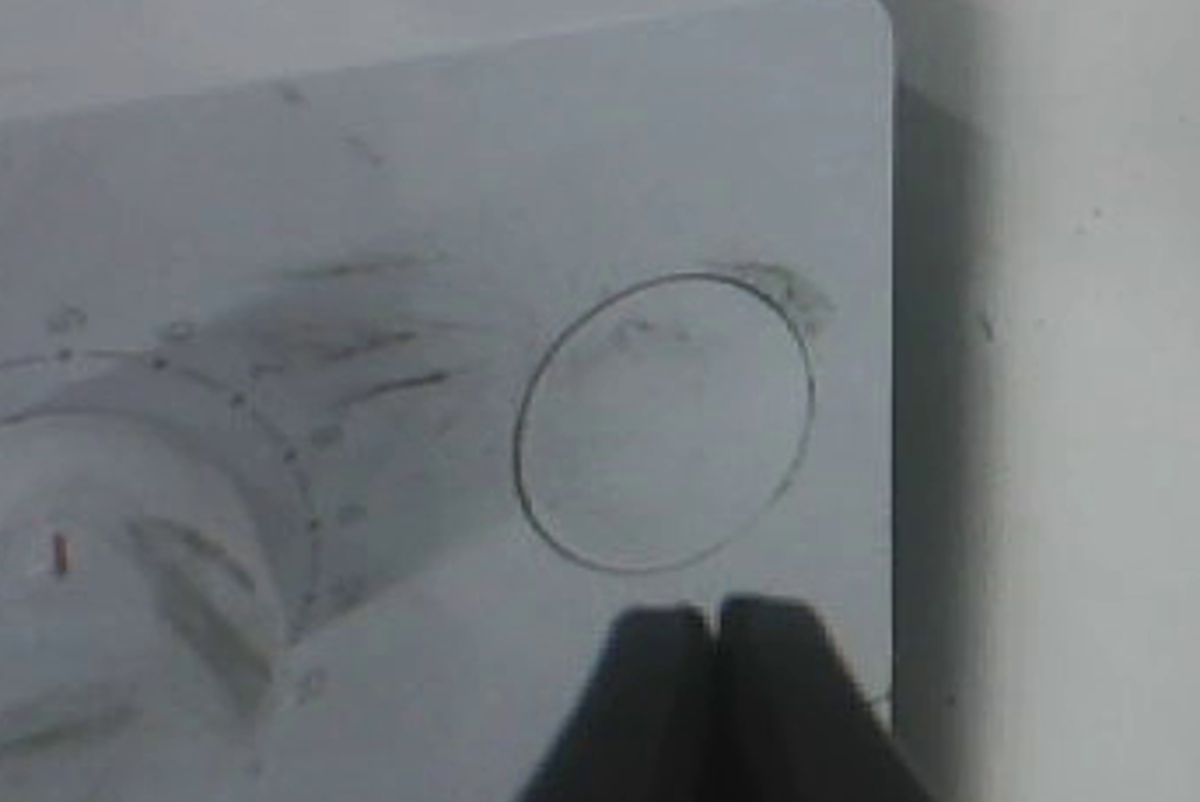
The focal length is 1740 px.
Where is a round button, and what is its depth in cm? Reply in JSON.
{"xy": [662, 418], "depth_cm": 19.0}
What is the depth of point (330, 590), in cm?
18.0
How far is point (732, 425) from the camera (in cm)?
19.5
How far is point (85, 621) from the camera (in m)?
0.152
